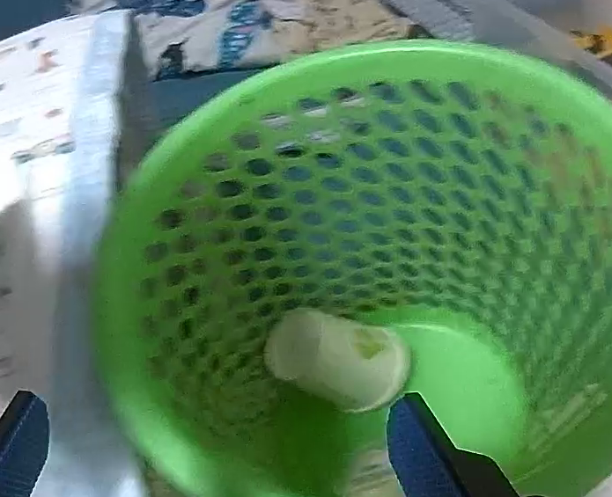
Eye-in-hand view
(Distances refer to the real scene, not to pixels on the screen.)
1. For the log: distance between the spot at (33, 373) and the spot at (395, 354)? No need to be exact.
about 25 centimeters
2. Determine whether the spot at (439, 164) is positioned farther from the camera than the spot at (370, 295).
no
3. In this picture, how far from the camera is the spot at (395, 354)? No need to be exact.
about 38 centimeters
